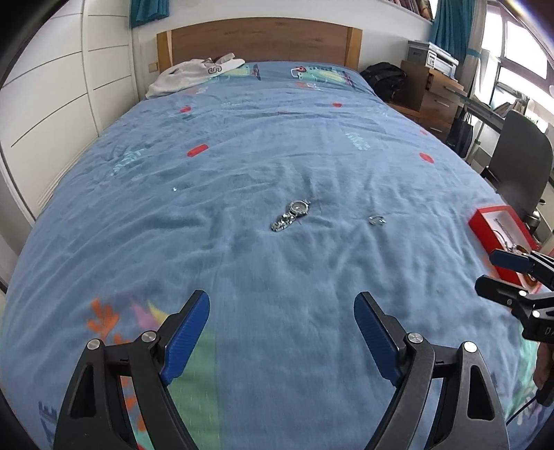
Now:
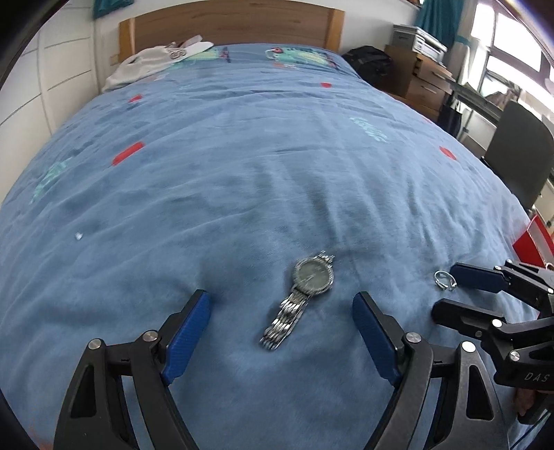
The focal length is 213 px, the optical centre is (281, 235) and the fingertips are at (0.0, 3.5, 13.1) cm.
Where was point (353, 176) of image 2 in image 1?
[330, 169]
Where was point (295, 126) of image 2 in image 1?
[303, 140]
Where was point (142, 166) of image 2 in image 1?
[211, 158]
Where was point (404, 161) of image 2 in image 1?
[374, 162]
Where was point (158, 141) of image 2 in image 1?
[218, 145]
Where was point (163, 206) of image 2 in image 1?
[227, 178]
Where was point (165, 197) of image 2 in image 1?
[228, 174]
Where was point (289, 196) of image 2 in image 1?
[292, 176]
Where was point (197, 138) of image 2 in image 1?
[243, 146]
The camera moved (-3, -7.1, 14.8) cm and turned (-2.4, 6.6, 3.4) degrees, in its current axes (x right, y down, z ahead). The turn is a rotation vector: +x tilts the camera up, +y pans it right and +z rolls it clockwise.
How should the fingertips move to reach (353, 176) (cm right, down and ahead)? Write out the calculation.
In image 1: (330, 169)
Lens distortion: small
Without the rotation = (330, 169) rotated by (2.4, -6.6, -3.4) degrees = (301, 158)
Shift in x = 301 − 353 = -52 px
Pixels from centre = 301 − 281 = 20 px
Depth = (focal length × move right − pixels from centre × move ahead) ÷ shift = (213 × (-3) − 20 × 14.8) ÷ (-52) = (-639 − 296) ÷ (-52) = -935 ÷ (-52) = 18.0 cm
Right of the camera ≈ 6.5 cm
Down from the camera ≈ -5.4 cm
From the fingertips = (right, down, depth) − fingertips = (6.5, -5.4, 18.0) − (0.0, 3.5, 13.1) = (6.5, -8.9, 4.9) cm
If I closed now, would that point be between the fingertips? no
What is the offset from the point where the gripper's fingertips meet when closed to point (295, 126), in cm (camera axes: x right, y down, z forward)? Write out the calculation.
In image 1: (303, 140)
Lens distortion: small
Without the rotation = (303, 140) rotated by (2.4, -6.6, -3.4) degrees = (273, 129)
Shift in x = 273 − 295 = -22 px
Pixels from centre = 273 − 281 = -8 px
Depth = (focal length × move right − pixels from centre × move ahead) ÷ shift = (213 × (-3) − (-8) × 14.8) ÷ (-22) = (-639 − (-118.4)) ÷ (-22) = -520.6 ÷ (-22) = 23.7 cm
Right of the camera ≈ 1.8 cm
Down from the camera ≈ -13.5 cm
From the fingertips = (right, down, depth) − fingertips = (1.8, -13.5, 23.7) − (0.0, 3.5, 13.1) = (1.8, -17.0, 10.6) cm
If I closed now, would that point be between the fingertips? no
